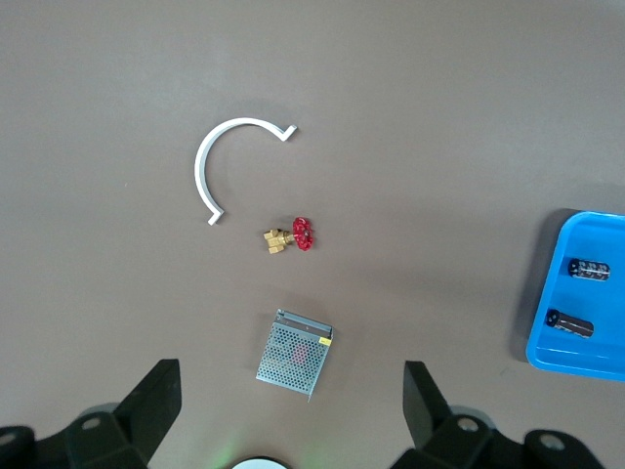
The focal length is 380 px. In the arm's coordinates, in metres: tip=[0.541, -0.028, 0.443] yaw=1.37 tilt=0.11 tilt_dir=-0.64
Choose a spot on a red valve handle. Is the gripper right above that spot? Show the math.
Red valve handle: at (303, 232)
Going straight down, the gripper lands at: (321, 225)
Gap right in the image ≈ -0.027 m
Gap up in the image ≈ -0.004 m
Image right, in the arm's axes = (cos(yaw), sin(yaw)) = (cos(1.37), sin(1.37)) = (0.199, 0.980)
Image up, in the arm's axes = (-sin(yaw), cos(yaw)) = (-0.980, 0.199)
Move = gap right × image right + gap up × image up = -0.027 × (0.199, 0.980) + (-0.004) × (-0.980, 0.199) = (-0.001, -0.027) m
New position = tip + move = (0.541, -0.028) + (-0.001, -0.027) = (0.540, -0.055) m
Length of the move = √((-0.001)² + (-0.027)²) = 0.027 m
Lined up (within 0.02 m)? 0.027 ≥ 0.02, so no
